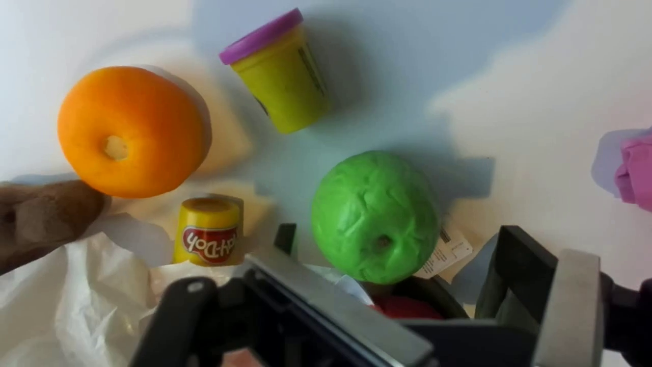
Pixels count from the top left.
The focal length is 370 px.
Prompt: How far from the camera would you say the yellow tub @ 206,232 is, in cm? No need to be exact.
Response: ~24 cm

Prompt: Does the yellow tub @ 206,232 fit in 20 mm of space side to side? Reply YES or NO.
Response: NO

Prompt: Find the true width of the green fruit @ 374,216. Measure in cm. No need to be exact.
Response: ~8 cm

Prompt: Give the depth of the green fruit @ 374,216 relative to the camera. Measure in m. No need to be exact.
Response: ~0.20 m

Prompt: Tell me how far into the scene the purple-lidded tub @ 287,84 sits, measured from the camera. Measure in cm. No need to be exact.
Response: ~20 cm

